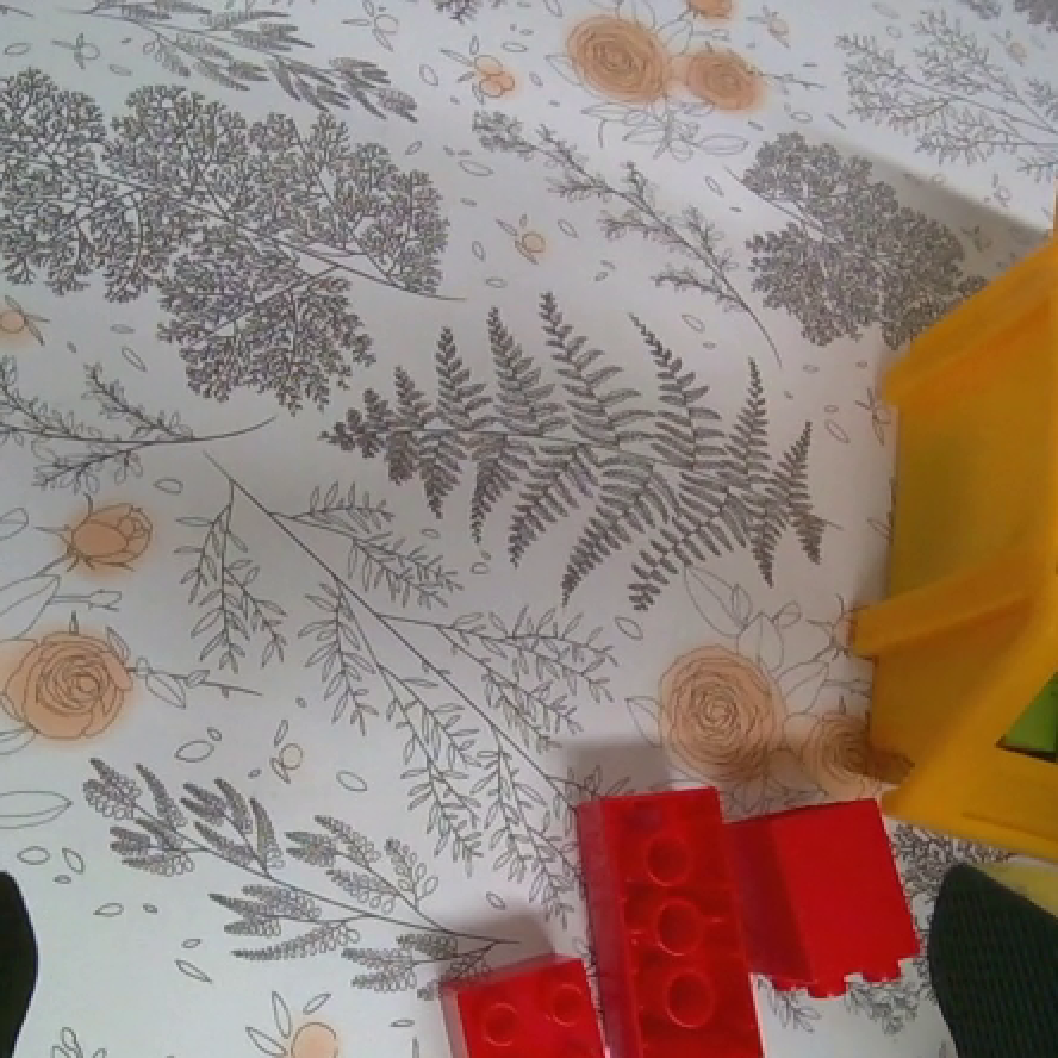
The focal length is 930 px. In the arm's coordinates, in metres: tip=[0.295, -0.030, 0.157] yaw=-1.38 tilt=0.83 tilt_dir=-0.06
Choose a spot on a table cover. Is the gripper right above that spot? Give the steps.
Table cover: pixel (289, 477)
Where the gripper would land: (320, 913)
Offset right in the image ≈ -0.014 m
Offset up in the image ≈ 0.114 m
Image right, in the arm's axes = (cos(yaw), sin(yaw)) = (cos(-1.38), sin(-1.38)) = (0.190, -0.982)
Image up, in the arm's axes = (-sin(yaw), cos(yaw)) = (0.982, 0.190)
Move = offset right × image right + offset up × image up = -0.014 × (0.190, -0.982) + 0.114 × (0.982, 0.190) = (0.109, 0.035) m
Goal = tip + move = (0.295, -0.030) + (0.109, 0.035) = (0.404, 0.005) m
Distance to move = √(0.109² + 0.035²) = 0.114 m
Lined up (within 0.02 m)? 0.114 ≥ 0.02, so no
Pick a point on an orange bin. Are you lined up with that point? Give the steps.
Orange bin: pixel (1013, 599)
Where the gripper would land: (320, 913)
Offset right in the image ≈ 0.154 m
Offset up in the image ≈ 0.068 m
Image right, in the arm's axes = (cos(yaw), sin(yaw)) = (cos(-1.38), sin(-1.38)) = (0.190, -0.982)
Image up, in the arm's axes = (-sin(yaw), cos(yaw)) = (0.982, 0.190)
Move = offset right × image right + offset up × image up = 0.154 × (0.190, -0.982) + 0.068 × (0.982, 0.190) = (0.096, -0.138) m
Goal = tip + move = (0.295, -0.030) + (0.096, -0.138) = (0.391, -0.168) m
Distance to move = √(0.096² + (-0.138)²) = 0.168 m
Lined up (within 0.02 m)? 0.168 ≥ 0.02, so no
